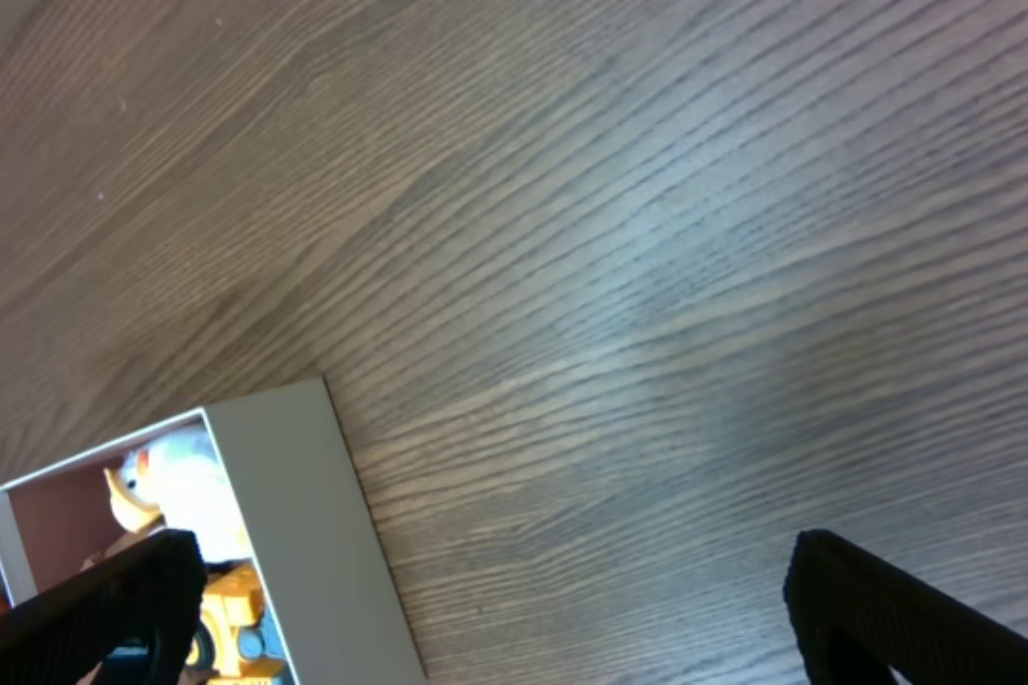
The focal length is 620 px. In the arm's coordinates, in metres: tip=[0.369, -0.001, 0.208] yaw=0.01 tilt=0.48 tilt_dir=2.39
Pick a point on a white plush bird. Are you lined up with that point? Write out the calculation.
White plush bird: pixel (168, 484)
Spot straight below the gripper: (646, 369)
Gap right in the picture ≈ -0.245 m
Gap up in the picture ≈ -0.070 m
Picture right, in the arm's axes = (cos(yaw), sin(yaw)) = (cos(0.01), sin(0.01)) = (1.000, 0.010)
Picture up, in the arm's axes = (-sin(yaw), cos(yaw)) = (-0.010, 1.000)
Move = gap right · picture right + gap up · picture up = -0.245 · (1.000, 0.010) + (-0.070) · (-0.010, 1.000) = (-0.244, -0.072) m
Target = tip + move = (0.369, -0.001) + (-0.244, -0.072) = (0.125, -0.073) m
Distance to move = √((-0.244)² + (-0.072)²) = 0.254 m
Lined up (within 0.02 m)? 0.254 ≥ 0.02, so no
